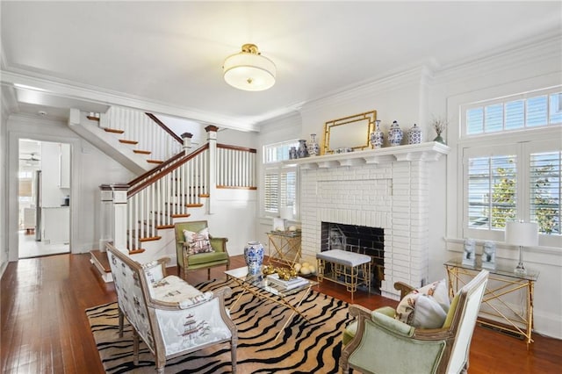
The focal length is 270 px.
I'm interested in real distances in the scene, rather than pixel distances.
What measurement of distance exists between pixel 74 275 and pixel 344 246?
4.49 metres

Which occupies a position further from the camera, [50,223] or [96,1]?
[50,223]

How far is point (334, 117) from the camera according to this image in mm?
4441

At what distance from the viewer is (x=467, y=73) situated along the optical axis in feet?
10.8

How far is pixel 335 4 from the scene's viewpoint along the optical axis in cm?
227

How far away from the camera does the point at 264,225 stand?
6.21 m

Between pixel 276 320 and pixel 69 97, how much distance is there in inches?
166

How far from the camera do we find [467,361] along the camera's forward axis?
2008 millimetres

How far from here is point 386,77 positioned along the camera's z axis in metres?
3.68

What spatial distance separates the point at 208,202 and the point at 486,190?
14.8ft

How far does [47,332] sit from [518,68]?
5.58 metres

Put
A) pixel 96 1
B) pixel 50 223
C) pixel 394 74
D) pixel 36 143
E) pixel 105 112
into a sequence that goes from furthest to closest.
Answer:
pixel 36 143 > pixel 50 223 > pixel 105 112 > pixel 394 74 > pixel 96 1

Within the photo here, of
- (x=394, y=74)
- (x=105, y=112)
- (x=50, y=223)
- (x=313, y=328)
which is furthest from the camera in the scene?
(x=50, y=223)

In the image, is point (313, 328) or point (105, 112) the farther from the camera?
point (105, 112)

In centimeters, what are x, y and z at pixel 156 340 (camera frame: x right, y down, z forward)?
(-83, 102, 184)

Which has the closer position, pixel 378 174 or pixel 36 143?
pixel 378 174

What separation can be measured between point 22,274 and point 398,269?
589 cm

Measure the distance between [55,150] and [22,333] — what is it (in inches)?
270

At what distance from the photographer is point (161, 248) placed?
4887mm

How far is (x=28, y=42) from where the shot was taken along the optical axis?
9.35 feet

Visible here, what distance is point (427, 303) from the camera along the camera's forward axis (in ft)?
5.49

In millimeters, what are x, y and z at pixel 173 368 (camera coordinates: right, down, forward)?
(-869, 1464, 2221)

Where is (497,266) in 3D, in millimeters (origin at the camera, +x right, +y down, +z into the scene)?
(2383, 875, 3027)
